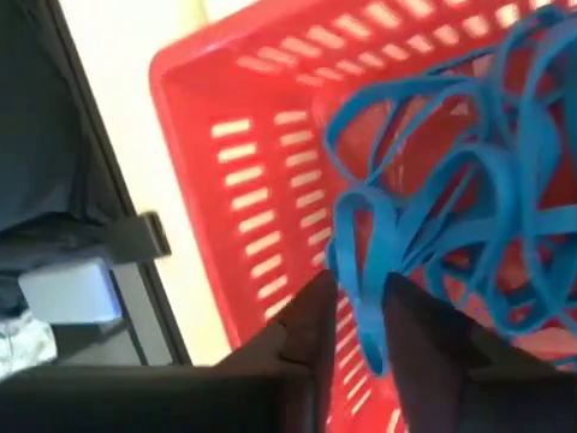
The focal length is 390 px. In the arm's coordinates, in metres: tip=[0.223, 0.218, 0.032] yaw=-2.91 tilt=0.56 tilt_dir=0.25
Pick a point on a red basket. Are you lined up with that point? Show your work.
Red basket: at (254, 79)
Spot straight below the gripper: (389, 262)
Gap right in the picture ~ -0.034 m
Gap up in the picture ~ 0.054 m
Picture right, in the arm's axes = (cos(yaw), sin(yaw)) = (cos(-2.91), sin(-2.91)) = (-0.973, -0.230)
Picture up, in the arm's axes = (-sin(yaw), cos(yaw)) = (0.230, -0.973)
Move = gap right * picture right + gap up * picture up = -0.034 * (-0.973, -0.230) + 0.054 * (0.230, -0.973) = (0.046, -0.045) m
Target = tip + move = (0.223, 0.218) + (0.046, -0.045) = (0.269, 0.173) m
Length of the move = sqrt(0.046**2 + (-0.045)**2) = 0.064 m
Lined up (within 0.02 m)? 0.064 >= 0.02, so no
